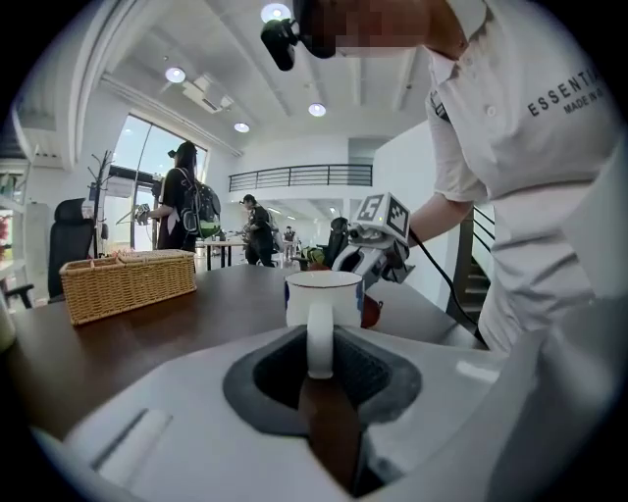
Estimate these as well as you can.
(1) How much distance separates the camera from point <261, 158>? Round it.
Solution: That's 16 feet.
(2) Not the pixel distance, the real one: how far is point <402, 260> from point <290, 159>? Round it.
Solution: ~18 feet
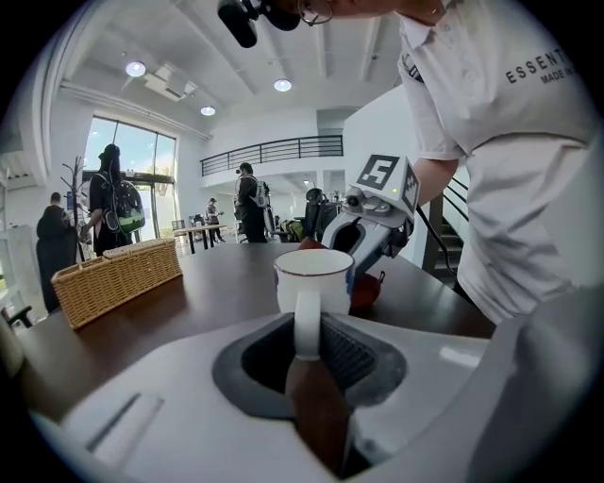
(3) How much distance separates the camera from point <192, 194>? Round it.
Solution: That's 14 feet.
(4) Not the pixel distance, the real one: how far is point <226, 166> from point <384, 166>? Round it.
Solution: ~19 feet
